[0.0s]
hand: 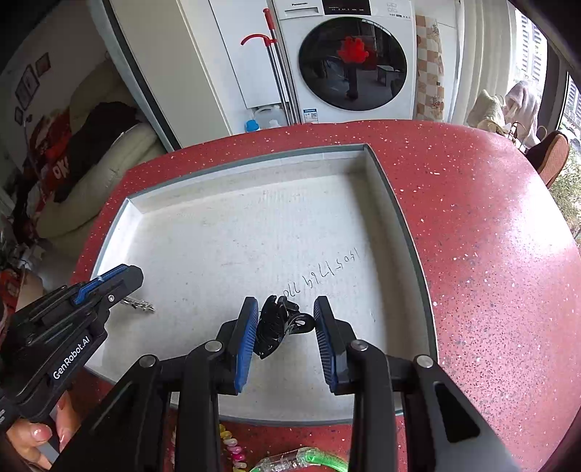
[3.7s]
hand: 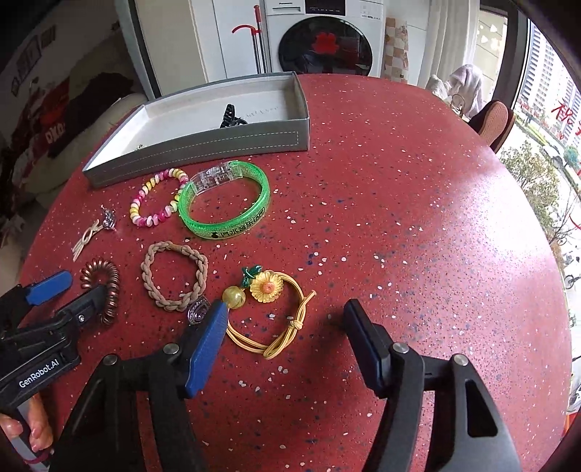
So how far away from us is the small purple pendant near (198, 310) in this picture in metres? 0.126 m.
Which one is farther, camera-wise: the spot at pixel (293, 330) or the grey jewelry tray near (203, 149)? The grey jewelry tray near (203, 149).
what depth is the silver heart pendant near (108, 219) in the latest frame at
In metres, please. 0.176 m.
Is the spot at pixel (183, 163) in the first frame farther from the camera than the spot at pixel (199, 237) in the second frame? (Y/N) Y.
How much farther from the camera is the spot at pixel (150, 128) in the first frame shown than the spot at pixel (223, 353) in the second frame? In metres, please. 0.672 m.
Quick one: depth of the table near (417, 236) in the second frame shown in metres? 0.149 m.
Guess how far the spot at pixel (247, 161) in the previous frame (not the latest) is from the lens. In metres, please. 0.206 m.
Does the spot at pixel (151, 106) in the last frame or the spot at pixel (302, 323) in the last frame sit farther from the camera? The spot at pixel (151, 106) in the last frame.
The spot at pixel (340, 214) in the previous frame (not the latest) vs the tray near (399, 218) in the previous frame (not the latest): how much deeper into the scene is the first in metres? 0.049 m.
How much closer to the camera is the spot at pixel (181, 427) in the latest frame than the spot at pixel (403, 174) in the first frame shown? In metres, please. 0.163 m.
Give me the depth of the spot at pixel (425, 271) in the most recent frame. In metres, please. 0.134 m.
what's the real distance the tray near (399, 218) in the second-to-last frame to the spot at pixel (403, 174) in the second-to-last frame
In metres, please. 0.098 m.
